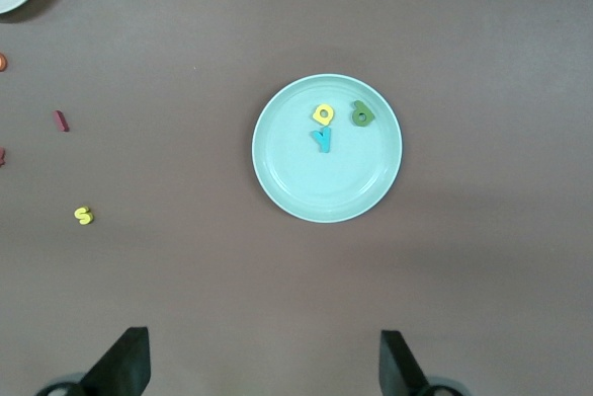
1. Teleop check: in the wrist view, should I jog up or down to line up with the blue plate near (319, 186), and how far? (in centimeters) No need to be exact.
Up 3 cm
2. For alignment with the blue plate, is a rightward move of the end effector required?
Yes
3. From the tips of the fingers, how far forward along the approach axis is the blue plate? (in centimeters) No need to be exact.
Roughly 40 cm
